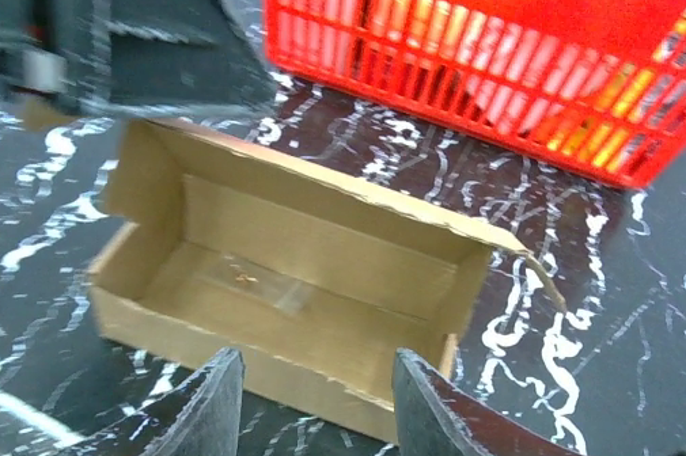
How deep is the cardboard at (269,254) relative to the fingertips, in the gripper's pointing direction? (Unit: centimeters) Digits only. 15.6
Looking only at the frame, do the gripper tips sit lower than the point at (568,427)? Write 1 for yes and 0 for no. 0
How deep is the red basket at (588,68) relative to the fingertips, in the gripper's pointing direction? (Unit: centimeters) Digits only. 32.8
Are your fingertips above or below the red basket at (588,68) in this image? below
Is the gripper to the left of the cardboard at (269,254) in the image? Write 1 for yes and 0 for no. 0
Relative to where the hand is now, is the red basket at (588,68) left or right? right
